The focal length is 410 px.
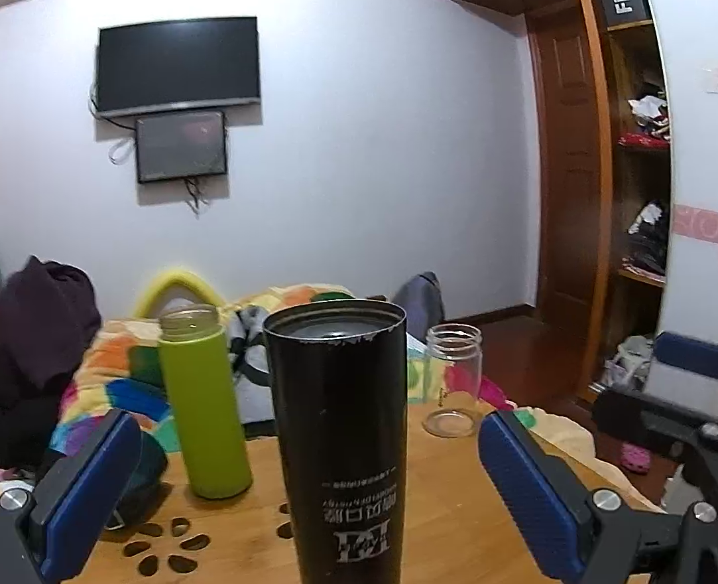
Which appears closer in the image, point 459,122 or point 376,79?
point 376,79

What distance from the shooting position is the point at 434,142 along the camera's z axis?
2102mm

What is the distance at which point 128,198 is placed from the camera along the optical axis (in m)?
1.543

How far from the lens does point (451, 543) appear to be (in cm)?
27.6

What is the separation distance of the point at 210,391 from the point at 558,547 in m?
0.305

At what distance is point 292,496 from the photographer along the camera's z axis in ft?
0.575

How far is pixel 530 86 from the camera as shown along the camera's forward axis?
2.280m

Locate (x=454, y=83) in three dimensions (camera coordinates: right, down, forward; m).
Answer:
(0.574, -1.186, 2.078)

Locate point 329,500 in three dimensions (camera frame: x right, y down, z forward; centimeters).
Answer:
(-1.1, 9.3, 16.5)

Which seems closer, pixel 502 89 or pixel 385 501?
pixel 385 501

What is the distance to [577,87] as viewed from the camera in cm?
195.8

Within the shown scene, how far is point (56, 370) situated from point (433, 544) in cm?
88.3

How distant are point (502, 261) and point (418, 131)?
38.62 inches

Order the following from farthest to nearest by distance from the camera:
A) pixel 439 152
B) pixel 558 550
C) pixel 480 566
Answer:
pixel 439 152 > pixel 480 566 > pixel 558 550

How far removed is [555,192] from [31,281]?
2619 millimetres

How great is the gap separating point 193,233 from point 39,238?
744 mm

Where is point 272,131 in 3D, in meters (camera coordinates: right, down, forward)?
(-0.385, -0.742, 1.741)

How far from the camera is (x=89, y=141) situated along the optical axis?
140.4cm

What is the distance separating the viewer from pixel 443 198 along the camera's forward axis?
7.204 ft

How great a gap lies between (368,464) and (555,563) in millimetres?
106

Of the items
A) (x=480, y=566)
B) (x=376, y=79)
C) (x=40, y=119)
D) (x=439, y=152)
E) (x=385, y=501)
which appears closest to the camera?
(x=385, y=501)

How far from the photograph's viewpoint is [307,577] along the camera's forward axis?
187 millimetres

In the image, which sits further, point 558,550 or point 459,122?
point 459,122
